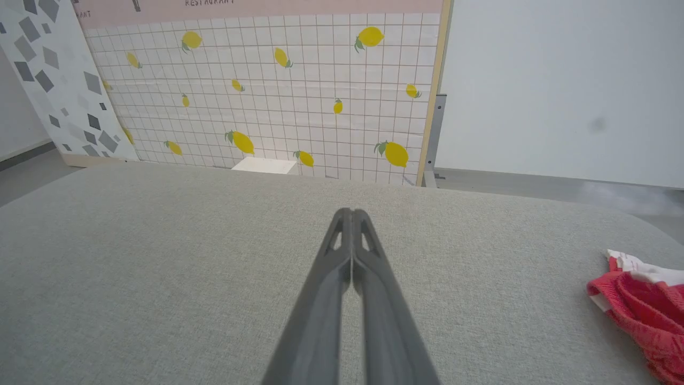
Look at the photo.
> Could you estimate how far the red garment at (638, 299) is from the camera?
22.4 centimeters
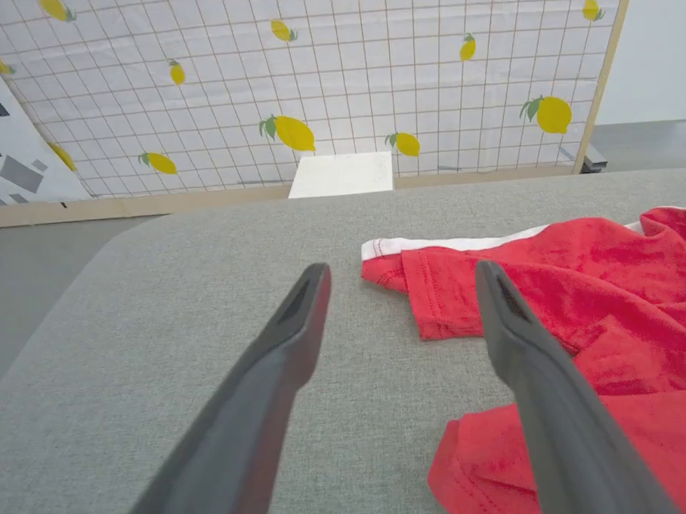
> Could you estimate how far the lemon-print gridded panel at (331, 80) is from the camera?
76.1 centimeters
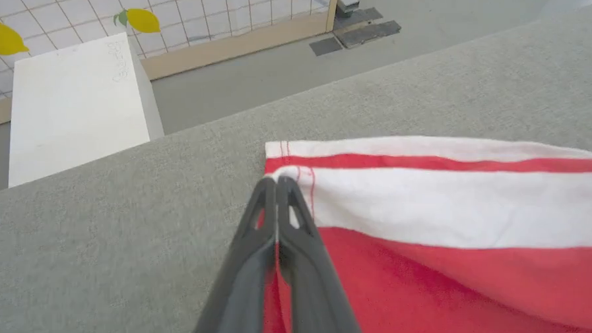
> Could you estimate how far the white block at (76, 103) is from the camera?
51.7 centimeters
